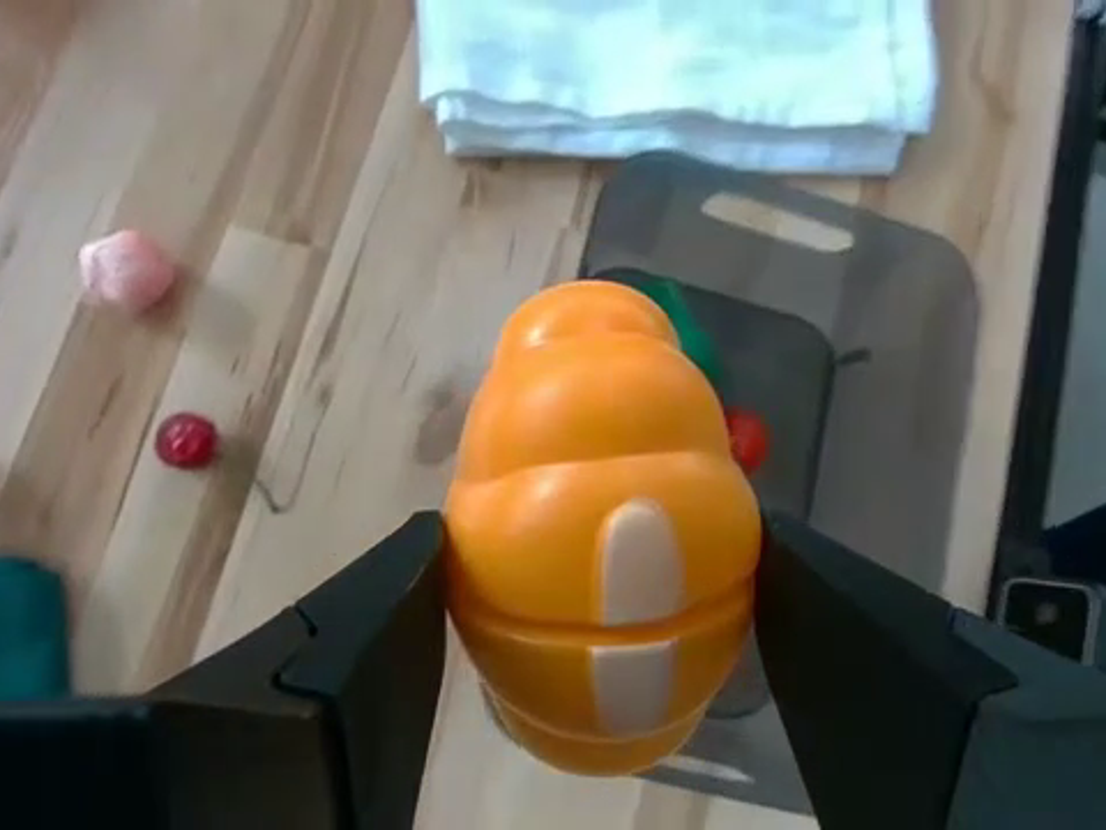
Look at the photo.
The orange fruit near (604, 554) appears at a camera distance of 9 cm.
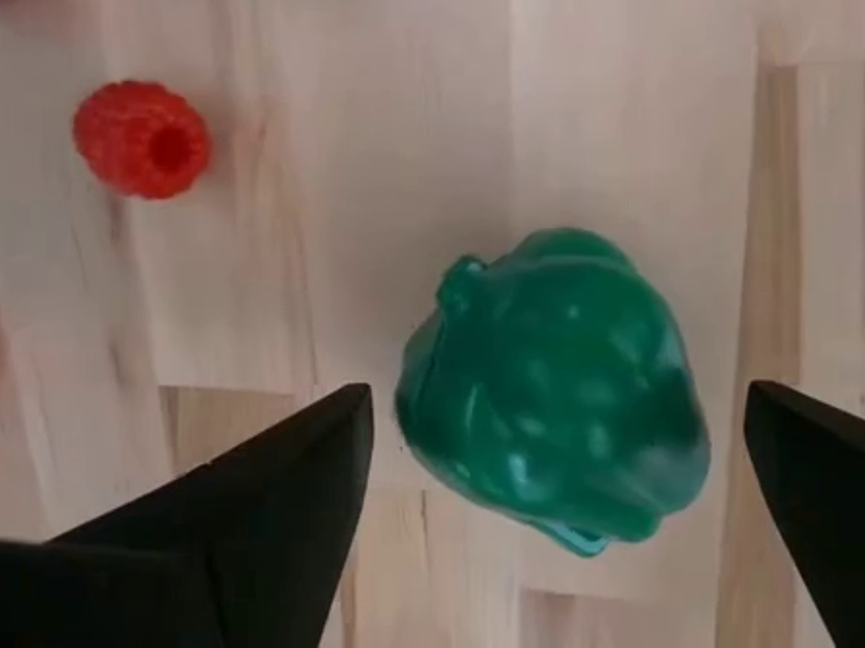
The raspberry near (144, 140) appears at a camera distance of 12 cm.
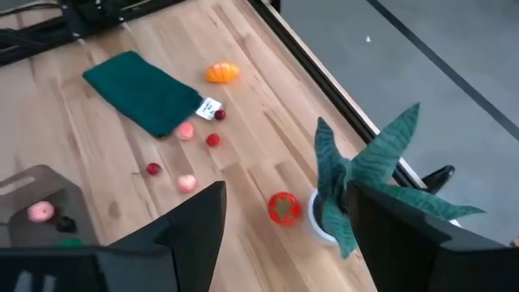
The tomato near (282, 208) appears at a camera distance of 43 cm.
